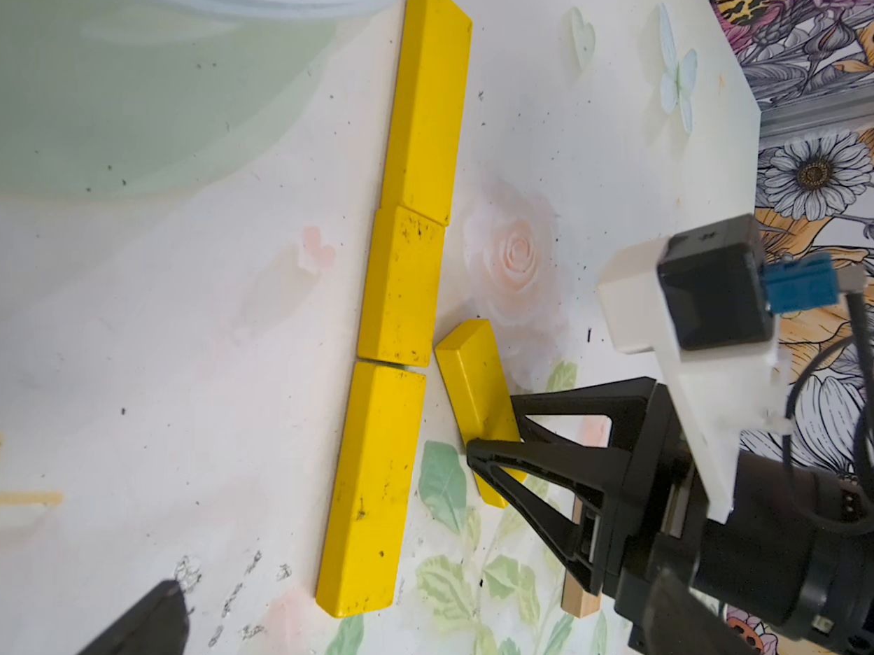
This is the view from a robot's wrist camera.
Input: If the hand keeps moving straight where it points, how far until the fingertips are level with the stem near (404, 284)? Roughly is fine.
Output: 0.12 meters.
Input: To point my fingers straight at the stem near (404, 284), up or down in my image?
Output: Up.
